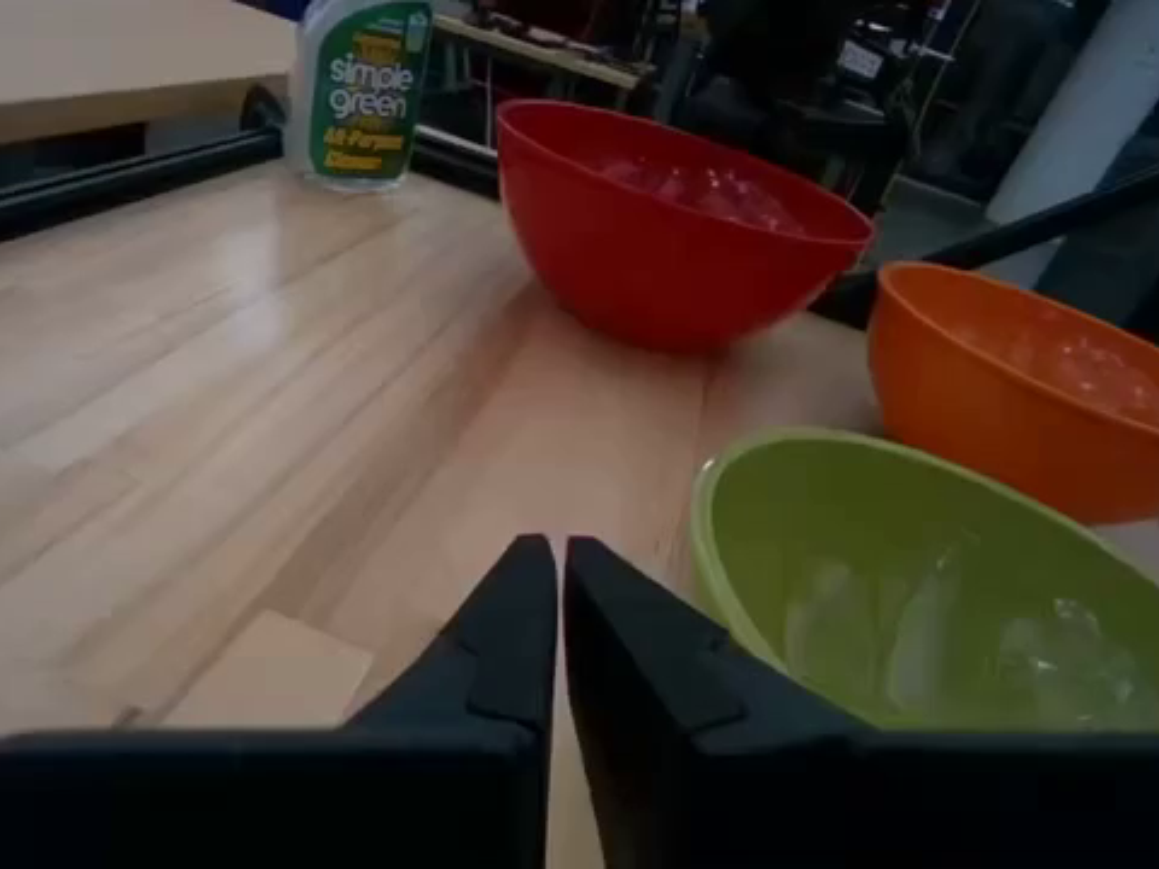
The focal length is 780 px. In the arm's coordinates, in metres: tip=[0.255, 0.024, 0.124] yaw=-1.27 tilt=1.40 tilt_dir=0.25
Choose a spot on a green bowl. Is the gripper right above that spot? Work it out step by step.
Green bowl: at (957, 602)
Where the gripper would land: below the picture
Gap right in the picture ≈ 0.188 m
Gap up in the picture ≈ 0.138 m
Picture right, in the arm's axes = (cos(yaw), sin(yaw)) = (cos(-1.27), sin(-1.27)) = (0.296, -0.955)
Picture up, in the arm's axes = (-sin(yaw), cos(yaw)) = (0.955, 0.296)
Move = gap right * picture right + gap up * picture up = 0.188 * (0.296, -0.955) + 0.138 * (0.955, 0.296) = (0.187, -0.139) m
New position = tip + move = (0.255, 0.024) + (0.187, -0.139) = (0.442, -0.115) m
Distance to move = sqrt(0.187^2 + (-0.139)^2) = 0.233 m
Lined up (within 0.02 m)? 0.233 >= 0.02, so no
